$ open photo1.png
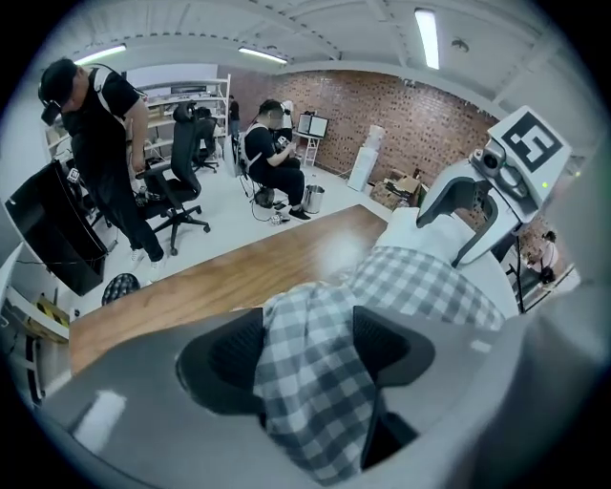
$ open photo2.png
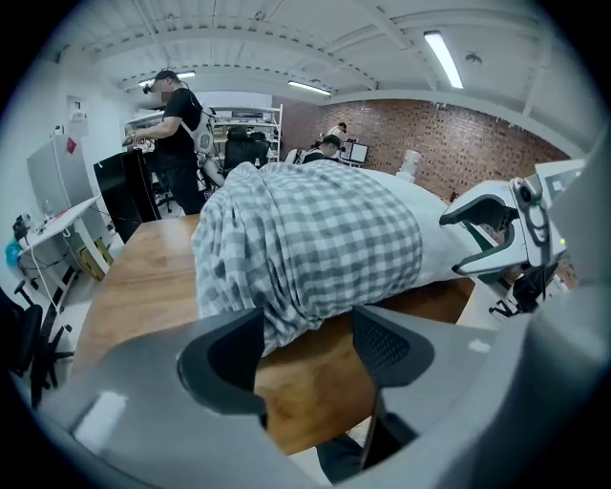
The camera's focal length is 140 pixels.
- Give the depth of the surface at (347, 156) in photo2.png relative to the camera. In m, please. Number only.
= 3.11
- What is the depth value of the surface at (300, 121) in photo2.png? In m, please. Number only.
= 4.67
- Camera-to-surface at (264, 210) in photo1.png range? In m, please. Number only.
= 1.61
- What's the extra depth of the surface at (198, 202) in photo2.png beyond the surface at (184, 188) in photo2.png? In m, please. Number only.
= 0.18
